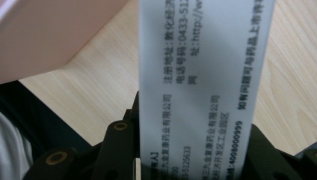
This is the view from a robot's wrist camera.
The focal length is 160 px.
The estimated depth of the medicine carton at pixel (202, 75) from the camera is 52 millimetres.
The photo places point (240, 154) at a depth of 60 millimetres.
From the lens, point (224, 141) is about 59 millimetres away.
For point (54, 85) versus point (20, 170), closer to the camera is point (54, 85).
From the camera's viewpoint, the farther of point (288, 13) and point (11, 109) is point (11, 109).
